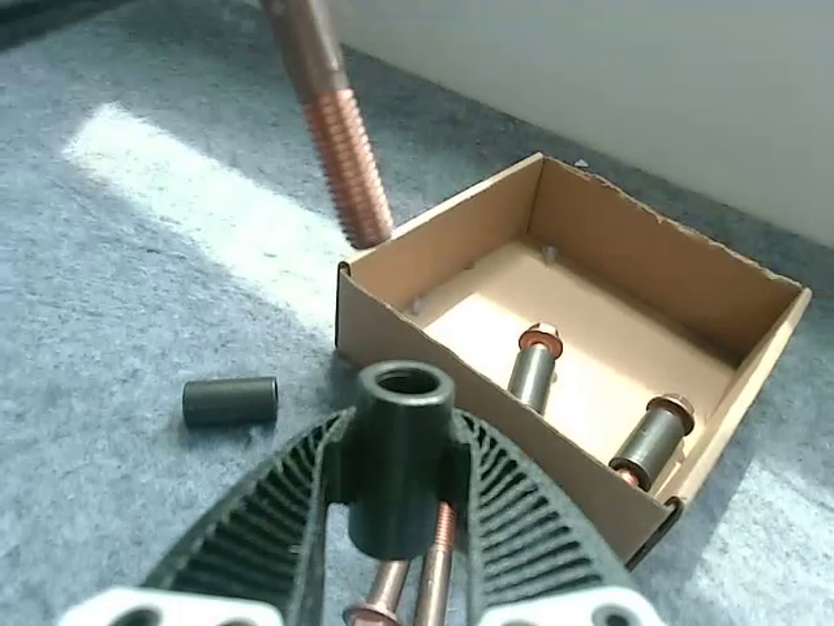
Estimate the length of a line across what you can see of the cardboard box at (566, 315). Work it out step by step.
Actual size: about 15.1 cm
Edge pixels: (426, 214), (731, 435)
Size in the image = sqrt((731 - 426)^2 + (435 - 214)^2) = 377 px
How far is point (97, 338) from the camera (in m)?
0.26
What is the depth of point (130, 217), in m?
0.32
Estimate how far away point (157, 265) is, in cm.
29.6
